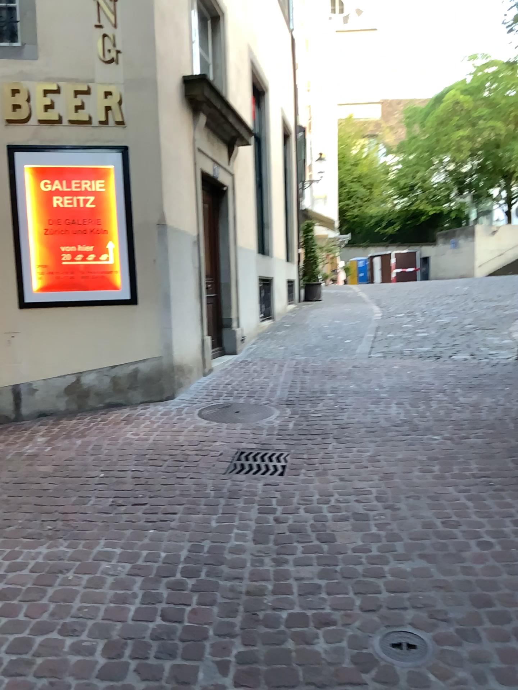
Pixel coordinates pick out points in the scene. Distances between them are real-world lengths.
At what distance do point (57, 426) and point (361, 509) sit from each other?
9.83 ft

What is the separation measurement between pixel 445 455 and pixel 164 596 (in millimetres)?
2177

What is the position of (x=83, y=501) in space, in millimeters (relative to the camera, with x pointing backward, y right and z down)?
(-3240, -981, 924)

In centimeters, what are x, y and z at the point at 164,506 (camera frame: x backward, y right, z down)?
(-316, -51, 93)

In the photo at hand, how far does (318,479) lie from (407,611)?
1.40m

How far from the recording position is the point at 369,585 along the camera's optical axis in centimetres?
233

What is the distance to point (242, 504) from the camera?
3191mm

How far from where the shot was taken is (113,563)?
99.8 inches

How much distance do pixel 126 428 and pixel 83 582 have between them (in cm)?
247

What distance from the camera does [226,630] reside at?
2082 mm

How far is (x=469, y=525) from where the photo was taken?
278 cm

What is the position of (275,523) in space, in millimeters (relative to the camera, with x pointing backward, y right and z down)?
(-2941, 89, 949)

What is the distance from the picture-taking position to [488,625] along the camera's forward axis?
2.04 metres

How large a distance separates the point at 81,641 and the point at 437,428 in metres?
3.05

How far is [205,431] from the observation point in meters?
4.68

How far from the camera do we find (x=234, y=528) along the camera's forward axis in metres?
2.89

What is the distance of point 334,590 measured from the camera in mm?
2305
